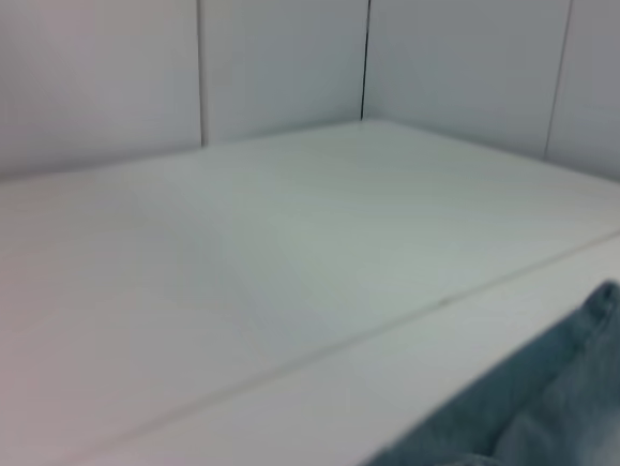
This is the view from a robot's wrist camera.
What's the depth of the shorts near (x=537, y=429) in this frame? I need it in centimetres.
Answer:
roughly 42.1 cm
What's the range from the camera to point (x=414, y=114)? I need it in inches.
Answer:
roughly 49.6 in
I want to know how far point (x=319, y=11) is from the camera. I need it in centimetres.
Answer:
roughly 113.6 cm
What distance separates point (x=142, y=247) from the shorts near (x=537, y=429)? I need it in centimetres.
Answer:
roughly 40.5 cm
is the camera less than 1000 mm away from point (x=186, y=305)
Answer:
yes
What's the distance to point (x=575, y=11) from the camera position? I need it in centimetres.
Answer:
roughly 99.1 cm
